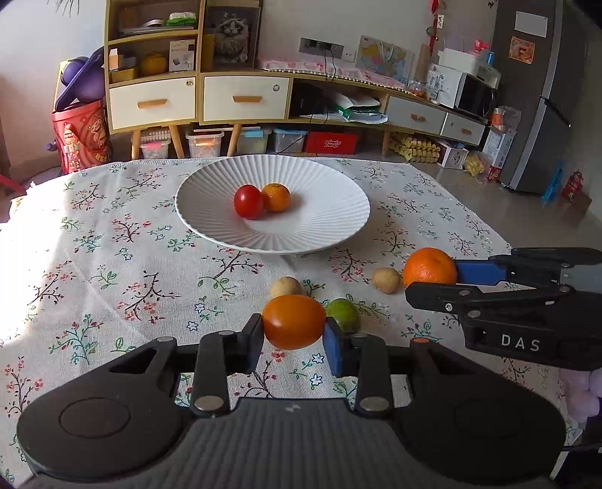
Operator: Estimate the camera's range to the white plate located at (320, 226). [cm] Round it. Digits only.
Robot: 29
Operator: Estimate the camera's range to the orange tomato located at (294, 322). [cm] Round it. Digits only.
Robot: 14
Operator: Estimate the camera's range to the spot at pixel (131, 205). [cm] Round it. Digits only.
Robot: 31
Operator: Estimate the camera's range to the spot at pixel (61, 196). [cm] Round it. Digits only.
Robot: 29
Operator: Estimate the camera's range to the spot at pixel (395, 50). [cm] Round it. Digits only.
Robot: 125
Operator: Estimate the camera's range to the spot at pixel (137, 181). [cm] Round it. Digits only.
Robot: 35
Operator: Tell me the distance from the viewpoint to the spot at pixel (100, 232). [cm] Round it. Digits only.
Robot: 26
Operator: What depth does the camera see the spot at pixel (525, 321) at? [cm] Round it. Digits only.
Robot: 9
